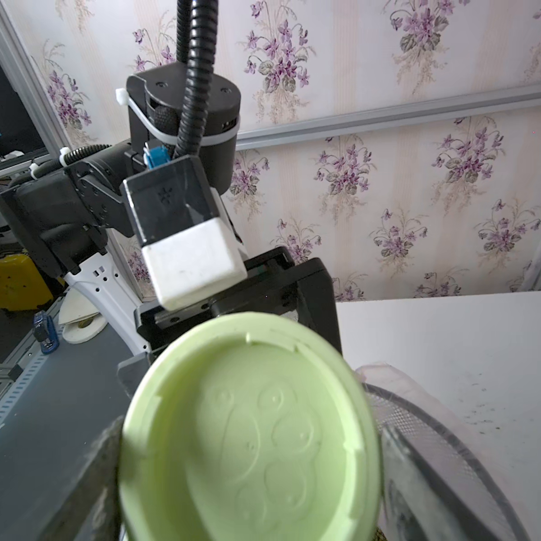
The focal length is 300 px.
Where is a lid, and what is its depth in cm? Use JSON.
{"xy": [250, 449], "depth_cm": 9.0}
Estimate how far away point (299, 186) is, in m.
0.650
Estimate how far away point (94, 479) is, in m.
0.068
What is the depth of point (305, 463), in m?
0.088
